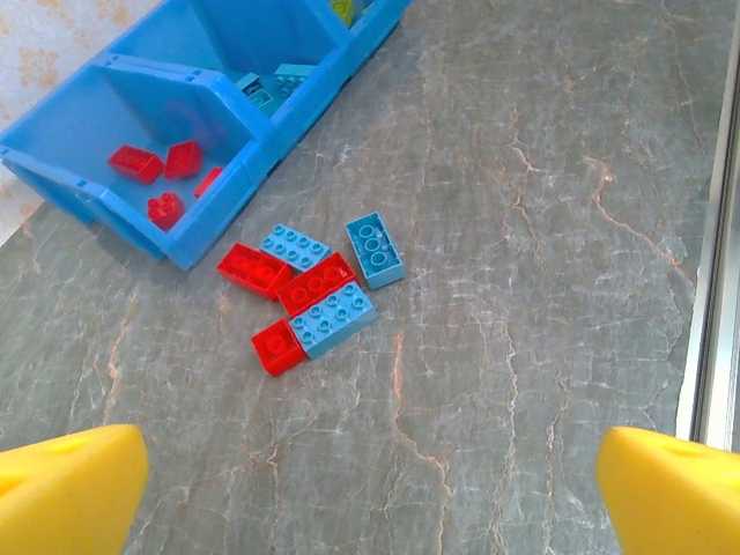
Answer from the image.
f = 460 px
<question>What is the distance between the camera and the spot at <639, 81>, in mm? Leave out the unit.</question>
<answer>448</answer>
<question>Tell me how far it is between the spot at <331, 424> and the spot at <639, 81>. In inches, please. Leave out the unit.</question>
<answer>17.3</answer>
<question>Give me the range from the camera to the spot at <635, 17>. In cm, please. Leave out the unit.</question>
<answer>50.1</answer>
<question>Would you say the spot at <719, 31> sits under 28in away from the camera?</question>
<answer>yes</answer>
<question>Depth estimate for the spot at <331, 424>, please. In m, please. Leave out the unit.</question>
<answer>0.333</answer>
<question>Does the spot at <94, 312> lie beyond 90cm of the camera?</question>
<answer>no</answer>
